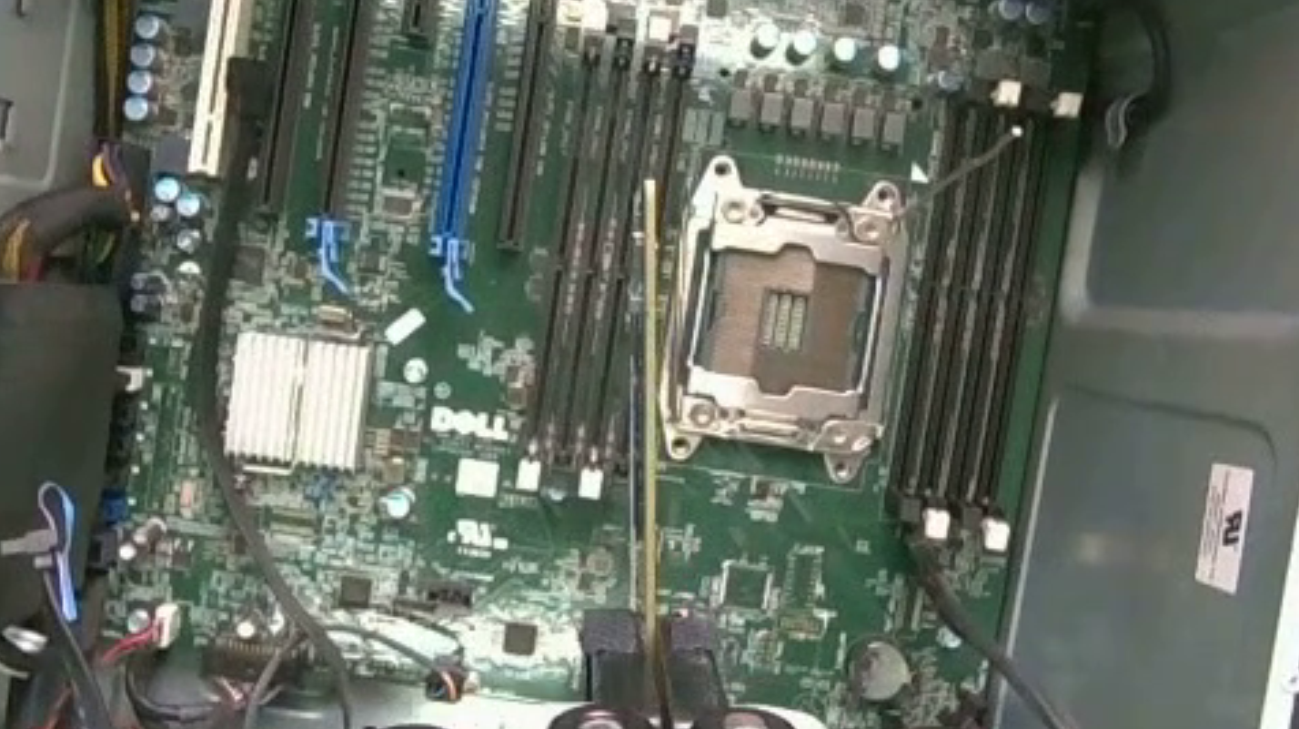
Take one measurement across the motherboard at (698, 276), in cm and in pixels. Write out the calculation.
Real size ~ 30.8 cm
Edge pixels: (147, 234), (1050, 303)
Apparent size = sqrt((1050 - 147)**2 + (303 - 234)**2) = 906 px
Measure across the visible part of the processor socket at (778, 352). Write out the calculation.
Real size ~ 8.4 cm
Edge pixels: (765, 443), (801, 197)
Apparent size = sqrt((801 - 765)**2 + (443 - 197)**2) = 249 px
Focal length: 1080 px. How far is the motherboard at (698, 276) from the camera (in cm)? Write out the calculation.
Depth = focal length * real size / apparent size = 1080 * 30.8 / 906 = 36.7 cm
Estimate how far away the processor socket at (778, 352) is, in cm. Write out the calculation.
Depth = focal length * real size / apparent size = 1080 * 8.4 / 249 = 36.4 cm
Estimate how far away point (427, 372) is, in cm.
36.6
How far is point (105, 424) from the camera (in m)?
0.337
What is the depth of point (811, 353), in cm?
36.4
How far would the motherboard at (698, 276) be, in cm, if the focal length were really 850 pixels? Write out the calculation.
Depth = focal length * real size / apparent size = 850 * 30.8 / 906 = 28.9 cm
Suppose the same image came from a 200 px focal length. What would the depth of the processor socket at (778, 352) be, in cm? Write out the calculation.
Depth = focal length * real size / apparent size = 200 * 8.4 / 249 = 6.7 cm
